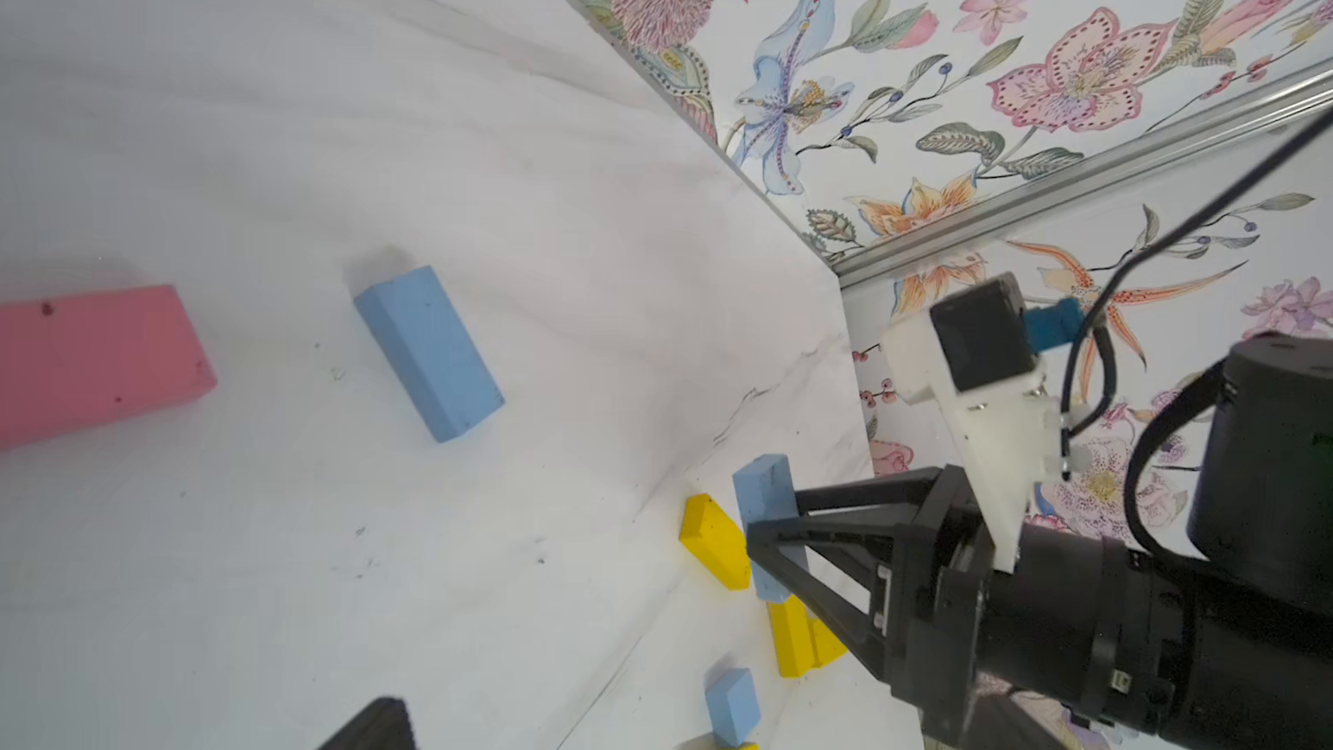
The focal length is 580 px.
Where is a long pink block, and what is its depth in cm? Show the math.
Position in the image: (25, 374)
Edge pixels: (28, 301), (45, 440)
Size in pixels = √((45 - 28)² + (440 - 301)²) = 140 px
Real size ≈ 3.1 cm
Depth = focal length · real size / size in pixels = 580 · 3.1 / 140 = 12.8 cm
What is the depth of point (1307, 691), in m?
0.159
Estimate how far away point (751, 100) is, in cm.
56.8
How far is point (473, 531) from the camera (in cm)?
23.5
